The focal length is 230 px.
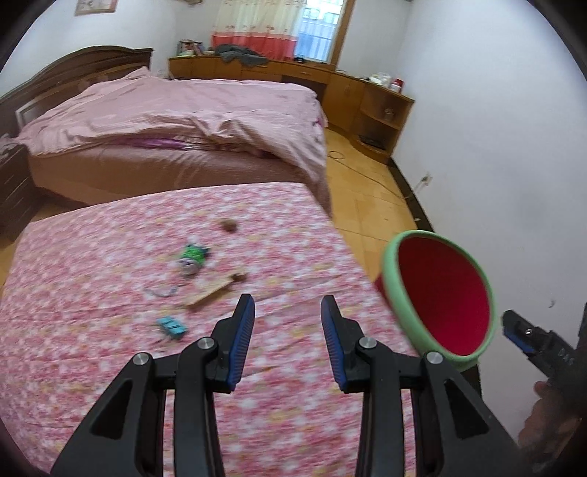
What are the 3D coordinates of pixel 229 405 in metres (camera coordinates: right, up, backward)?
(-0.050, -0.135, -0.147)

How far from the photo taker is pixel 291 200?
361mm

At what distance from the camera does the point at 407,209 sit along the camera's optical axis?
1612mm

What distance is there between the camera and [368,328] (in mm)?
222

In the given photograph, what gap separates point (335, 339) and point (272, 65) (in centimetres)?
309.0

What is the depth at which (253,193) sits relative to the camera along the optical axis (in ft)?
1.16

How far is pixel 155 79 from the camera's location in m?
1.50

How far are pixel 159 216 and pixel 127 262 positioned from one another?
87mm

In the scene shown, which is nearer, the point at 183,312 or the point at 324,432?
the point at 324,432

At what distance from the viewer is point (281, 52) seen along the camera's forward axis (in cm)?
221.0

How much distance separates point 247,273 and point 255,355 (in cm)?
9.1

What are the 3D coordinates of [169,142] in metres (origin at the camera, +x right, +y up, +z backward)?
(-0.425, 0.353, -0.652)

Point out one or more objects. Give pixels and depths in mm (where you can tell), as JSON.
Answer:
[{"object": "wooden cabinet", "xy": [369, 106], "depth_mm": 2080}, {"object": "green toy", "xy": [193, 254], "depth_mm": 232}, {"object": "blue clip", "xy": [171, 326], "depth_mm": 178}, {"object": "pink quilt", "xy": [182, 122], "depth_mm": 649}, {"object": "brown nut", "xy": [228, 225], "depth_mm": 286}, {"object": "floral table", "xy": [73, 329]}]

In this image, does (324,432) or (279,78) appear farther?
(279,78)

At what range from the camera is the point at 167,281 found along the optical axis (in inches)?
8.54

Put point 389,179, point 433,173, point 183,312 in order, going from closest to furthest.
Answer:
point 183,312 → point 433,173 → point 389,179

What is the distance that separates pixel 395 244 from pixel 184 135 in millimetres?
728

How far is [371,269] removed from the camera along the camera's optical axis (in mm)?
1079
